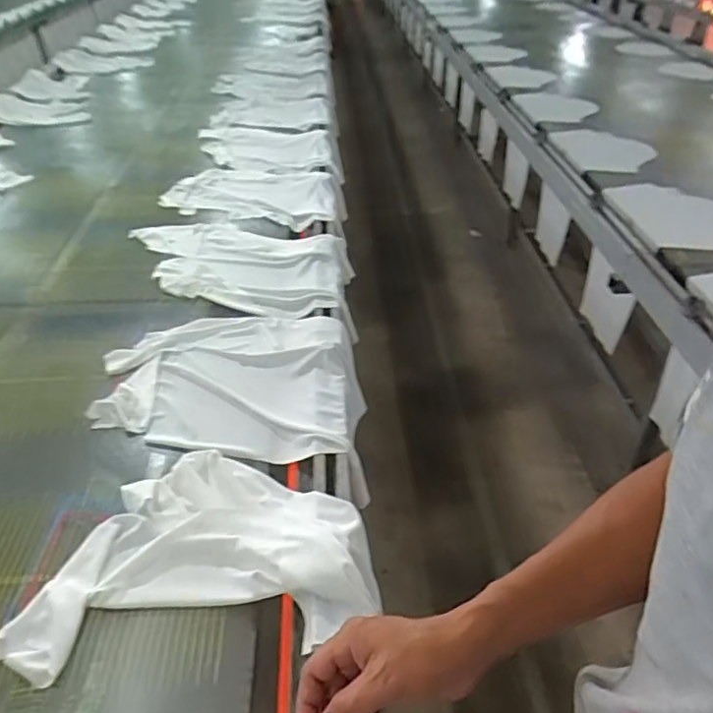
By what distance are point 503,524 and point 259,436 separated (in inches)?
42.98

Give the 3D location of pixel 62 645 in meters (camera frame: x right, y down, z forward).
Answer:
(-0.342, 0.336, 0.705)

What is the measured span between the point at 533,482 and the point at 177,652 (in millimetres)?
1428

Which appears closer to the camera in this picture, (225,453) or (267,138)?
(225,453)

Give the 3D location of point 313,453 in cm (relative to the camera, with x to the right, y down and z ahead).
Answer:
(-6.6, 14.9, 91.2)

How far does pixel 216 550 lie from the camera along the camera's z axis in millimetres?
790

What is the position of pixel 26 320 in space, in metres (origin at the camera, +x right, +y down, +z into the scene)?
(-0.659, -0.073, 1.192)

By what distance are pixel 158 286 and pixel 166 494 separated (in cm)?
59.1

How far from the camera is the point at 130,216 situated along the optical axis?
1.519 meters

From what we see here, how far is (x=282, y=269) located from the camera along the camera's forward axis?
4.393 feet

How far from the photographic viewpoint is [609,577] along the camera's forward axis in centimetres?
45.7

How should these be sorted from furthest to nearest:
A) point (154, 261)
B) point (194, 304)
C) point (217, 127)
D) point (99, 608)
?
1. point (217, 127)
2. point (154, 261)
3. point (194, 304)
4. point (99, 608)

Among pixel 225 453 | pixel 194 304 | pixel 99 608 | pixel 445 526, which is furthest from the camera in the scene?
pixel 445 526

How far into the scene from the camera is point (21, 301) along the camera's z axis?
47.71 inches

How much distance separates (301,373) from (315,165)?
0.941 meters

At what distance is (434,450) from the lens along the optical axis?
1.922 m

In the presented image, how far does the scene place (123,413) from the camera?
0.994 m

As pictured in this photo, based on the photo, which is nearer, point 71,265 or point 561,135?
point 71,265

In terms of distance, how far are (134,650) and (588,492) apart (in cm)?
154.2

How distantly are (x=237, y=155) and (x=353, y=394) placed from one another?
1.102 m

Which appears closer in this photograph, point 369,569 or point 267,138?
point 369,569

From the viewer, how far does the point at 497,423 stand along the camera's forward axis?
79.47 inches

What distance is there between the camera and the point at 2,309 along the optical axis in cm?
119.3
